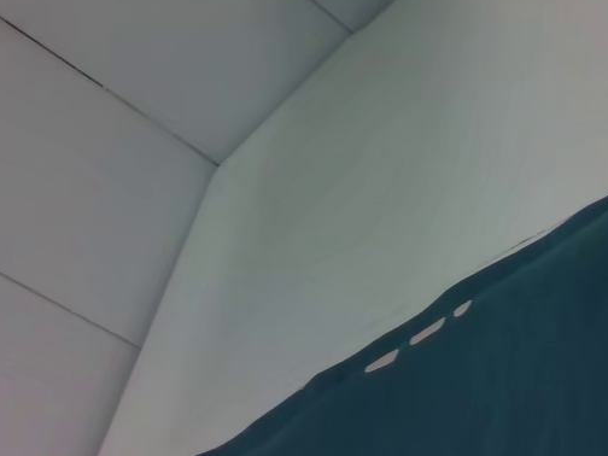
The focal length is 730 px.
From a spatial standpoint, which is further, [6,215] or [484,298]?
[6,215]

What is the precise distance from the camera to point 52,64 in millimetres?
1194

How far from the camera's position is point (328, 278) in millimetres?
655

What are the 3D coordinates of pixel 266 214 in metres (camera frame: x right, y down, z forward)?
(-0.048, -0.018, 0.920)

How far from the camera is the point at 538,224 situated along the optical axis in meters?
0.443

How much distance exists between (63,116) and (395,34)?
1.877ft

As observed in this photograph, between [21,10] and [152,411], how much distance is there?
2.184 ft

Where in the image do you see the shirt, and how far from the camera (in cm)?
(524, 421), 36.4 cm

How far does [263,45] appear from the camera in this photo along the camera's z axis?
1106 millimetres

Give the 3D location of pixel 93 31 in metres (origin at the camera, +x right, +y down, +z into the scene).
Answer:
(-0.325, -0.304, 1.139)

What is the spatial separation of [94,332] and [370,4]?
0.609 metres

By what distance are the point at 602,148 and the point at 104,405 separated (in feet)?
2.587

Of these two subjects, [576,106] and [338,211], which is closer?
[576,106]

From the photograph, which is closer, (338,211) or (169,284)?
(338,211)

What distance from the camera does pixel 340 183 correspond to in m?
0.762

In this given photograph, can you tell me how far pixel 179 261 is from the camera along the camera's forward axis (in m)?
1.151

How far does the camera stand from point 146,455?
79.4 cm

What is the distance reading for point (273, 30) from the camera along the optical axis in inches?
42.63
